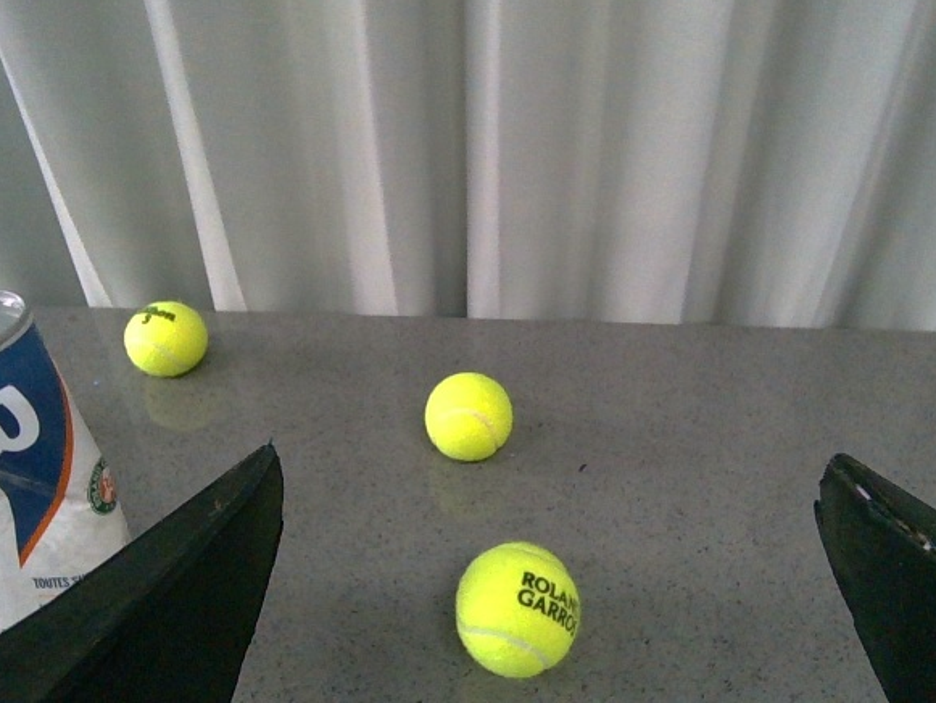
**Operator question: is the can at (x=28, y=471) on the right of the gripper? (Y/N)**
N

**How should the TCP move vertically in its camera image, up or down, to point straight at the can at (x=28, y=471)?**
Down

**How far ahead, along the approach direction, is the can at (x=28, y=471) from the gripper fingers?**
~116 mm

